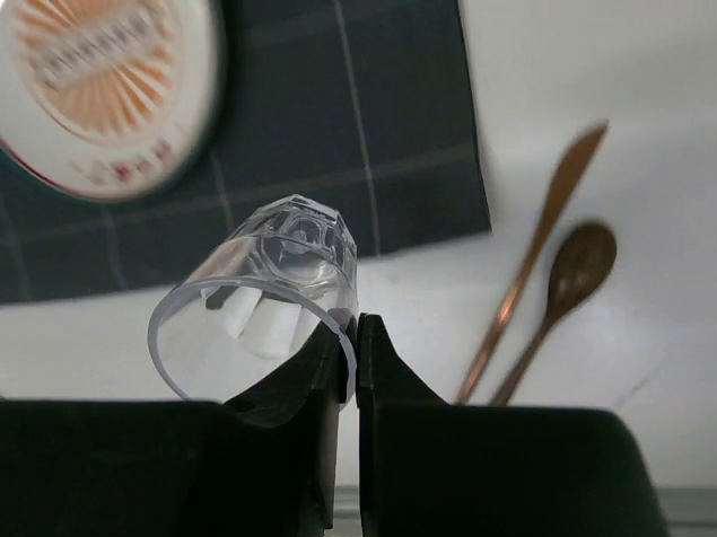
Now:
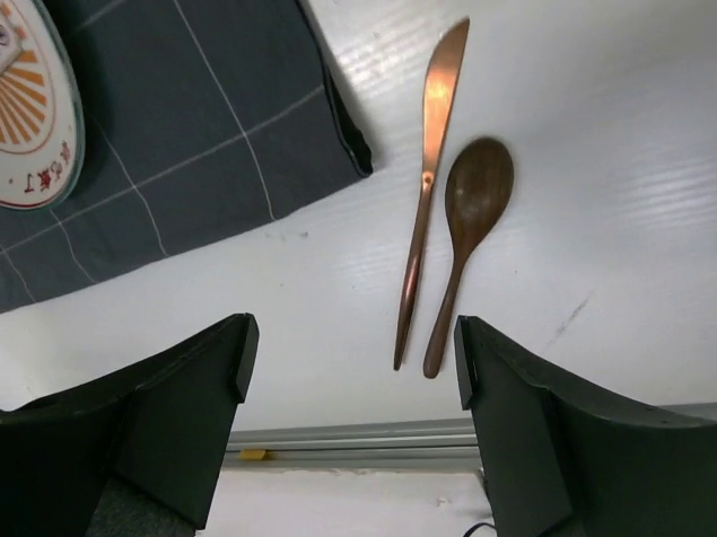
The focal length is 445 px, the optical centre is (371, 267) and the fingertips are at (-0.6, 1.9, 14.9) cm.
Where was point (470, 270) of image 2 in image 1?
[551, 336]
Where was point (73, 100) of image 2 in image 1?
[201, 106]
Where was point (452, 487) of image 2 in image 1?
out of view
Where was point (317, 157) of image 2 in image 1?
[443, 205]
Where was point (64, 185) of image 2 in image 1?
[151, 184]
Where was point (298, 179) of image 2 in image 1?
[416, 221]
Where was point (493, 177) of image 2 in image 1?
[595, 258]
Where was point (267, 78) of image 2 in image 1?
[413, 124]
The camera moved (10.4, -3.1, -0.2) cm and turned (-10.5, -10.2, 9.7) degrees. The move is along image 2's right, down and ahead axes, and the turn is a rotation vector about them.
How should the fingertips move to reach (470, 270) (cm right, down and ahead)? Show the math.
Match in image 1: (551, 336)
Lens distortion: small
Corrected for the turn = (551, 336) rotated by (10.5, 10.2, -9.7) degrees = (653, 216)
Disparity in x = 653 - 470 = 183 px
Pixels from centre = 653 - 371 = 282 px
Depth = (focal length * move right - pixels from centre * move ahead) / disparity = (445 * 10.4 - 282 * (-0.2)) / 183 = (4628 - (-56.4)) / 183 = 4684.4 / 183 = 25.6 cm
Right of the camera = (x - centre x) * depth / focal length = (470 - 371) * 25.6 / 445 = 5.7 cm
Down from the camera = (y - centre y) * depth / focal length = (270 - 267) * 25.6 / 445 = 0.2 cm
From the fingertips = (right, down, depth) - fingertips = (5.7, 0.2, 25.6) - (-0.6, 1.9, 14.9) = (6.3, -1.7, 10.7) cm
Between the fingers? no
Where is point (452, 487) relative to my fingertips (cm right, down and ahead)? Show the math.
Match in image 1: out of view, so can't triangulate
Depth by eye ≈ 34.9 cm
Right of the camera ≈ 6.4 cm
Down from the camera ≈ 17.5 cm
From the fingertips = (right, down, depth) - fingertips = (6.4, 17.5, 34.9) - (-0.6, 1.9, 14.9) = (7.0, 15.6, 20.0) cm
Between the fingers? no
